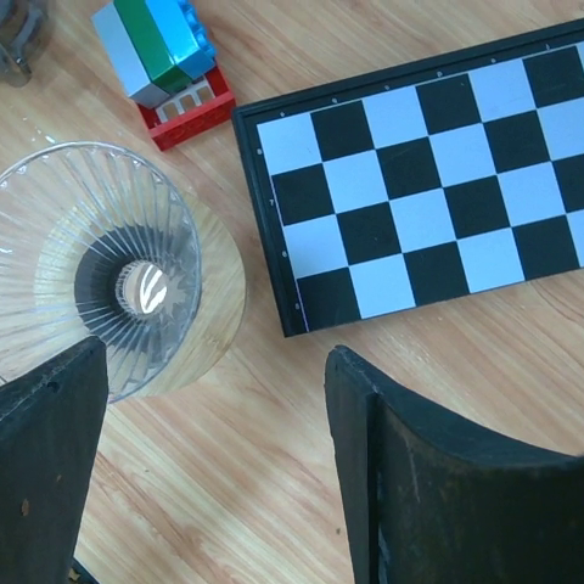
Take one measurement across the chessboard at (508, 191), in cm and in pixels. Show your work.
True size ≈ 15.8 cm
Edge pixels: (473, 48), (530, 280)
Apparent size = sqrt((530 - 473)^2 + (280 - 48)^2) = 239 px
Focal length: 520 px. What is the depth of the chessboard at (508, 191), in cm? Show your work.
Depth = focal length * true size / apparent size = 520 * 15.8 / 239 = 34.4 cm
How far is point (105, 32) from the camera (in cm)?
35.1
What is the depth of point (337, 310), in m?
0.341
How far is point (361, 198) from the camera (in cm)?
34.3
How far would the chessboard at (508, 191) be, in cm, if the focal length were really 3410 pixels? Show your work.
Depth = focal length * true size / apparent size = 3410 * 15.8 / 239 = 225.4 cm
